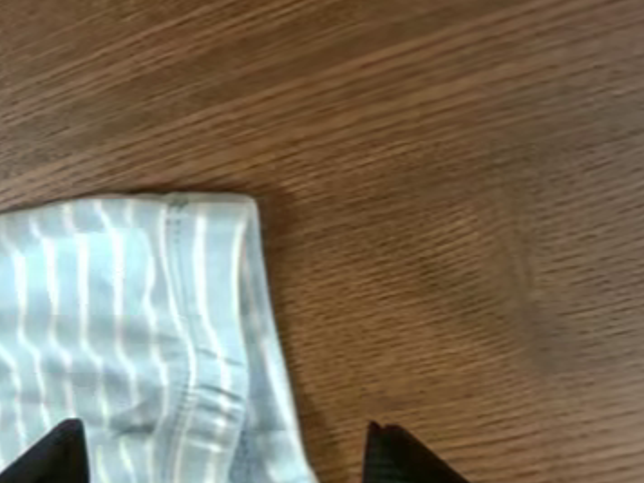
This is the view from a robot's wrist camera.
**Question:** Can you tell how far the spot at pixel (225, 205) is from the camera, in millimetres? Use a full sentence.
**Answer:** Looking through the camera, the spot at pixel (225, 205) is about 163 millimetres away.

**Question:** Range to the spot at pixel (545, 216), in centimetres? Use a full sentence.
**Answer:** From the lens, the spot at pixel (545, 216) is about 16.7 centimetres away.

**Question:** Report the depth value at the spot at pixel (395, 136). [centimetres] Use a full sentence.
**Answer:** The camera sees the spot at pixel (395, 136) at a depth of 16.2 centimetres.

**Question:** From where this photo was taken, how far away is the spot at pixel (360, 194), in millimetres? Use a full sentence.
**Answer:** From where the picture was taken, the spot at pixel (360, 194) is about 165 millimetres away.

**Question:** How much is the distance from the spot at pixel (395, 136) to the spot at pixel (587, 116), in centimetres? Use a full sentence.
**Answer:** In the real scene, the spot at pixel (395, 136) and the spot at pixel (587, 116) are separated by 4.9 centimetres, point to point.

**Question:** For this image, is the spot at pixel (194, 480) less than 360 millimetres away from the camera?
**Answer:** Yes.

